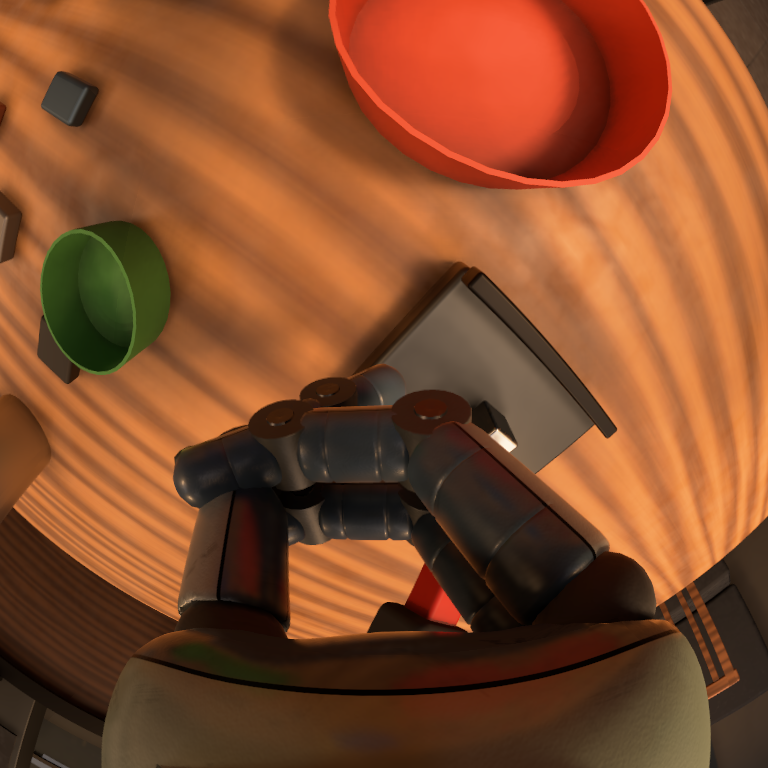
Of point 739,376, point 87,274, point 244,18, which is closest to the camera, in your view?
point 244,18

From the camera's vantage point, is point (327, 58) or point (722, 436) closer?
point (327, 58)

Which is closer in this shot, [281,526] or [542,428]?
[281,526]

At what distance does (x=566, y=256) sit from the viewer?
0.556 feet

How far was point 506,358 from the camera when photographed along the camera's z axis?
176 millimetres

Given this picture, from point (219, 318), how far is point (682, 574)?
2.674 ft

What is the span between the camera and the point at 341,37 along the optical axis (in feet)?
0.280

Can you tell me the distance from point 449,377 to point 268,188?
140 millimetres

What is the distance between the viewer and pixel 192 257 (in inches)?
6.72

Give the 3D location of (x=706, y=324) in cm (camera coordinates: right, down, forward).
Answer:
(25.2, -4.6, 18.4)

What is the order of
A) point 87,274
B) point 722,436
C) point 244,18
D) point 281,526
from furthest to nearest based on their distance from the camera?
point 722,436 > point 87,274 > point 244,18 > point 281,526

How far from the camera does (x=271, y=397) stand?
0.217 metres

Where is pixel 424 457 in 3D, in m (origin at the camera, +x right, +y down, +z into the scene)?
(0.008, 0.014, 0.064)

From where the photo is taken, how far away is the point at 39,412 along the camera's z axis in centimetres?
23.0

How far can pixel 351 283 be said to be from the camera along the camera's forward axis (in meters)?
0.181

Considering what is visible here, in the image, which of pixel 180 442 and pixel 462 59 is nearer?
pixel 462 59

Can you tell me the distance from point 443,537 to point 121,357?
22.0cm

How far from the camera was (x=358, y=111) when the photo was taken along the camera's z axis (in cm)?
13.5

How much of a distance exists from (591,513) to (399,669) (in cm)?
34.1

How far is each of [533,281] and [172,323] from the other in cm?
22.1

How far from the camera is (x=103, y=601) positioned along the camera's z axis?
40.84 inches

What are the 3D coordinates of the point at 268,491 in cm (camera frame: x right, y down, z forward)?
(-2.6, 2.4, 7.3)

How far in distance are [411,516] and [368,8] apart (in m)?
0.224
